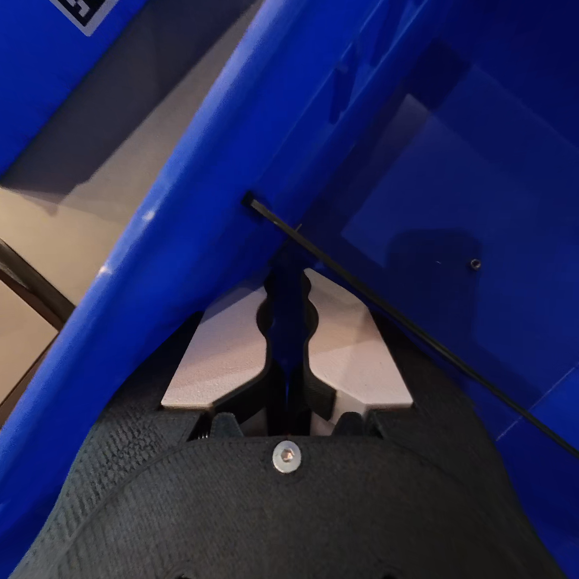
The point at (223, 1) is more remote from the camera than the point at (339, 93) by 59 millimetres.
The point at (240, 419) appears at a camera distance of 71 millimetres.
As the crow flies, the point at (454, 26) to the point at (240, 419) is 203 millimetres.
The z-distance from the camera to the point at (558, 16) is 101 millimetres.
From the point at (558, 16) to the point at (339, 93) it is 114 millimetres.
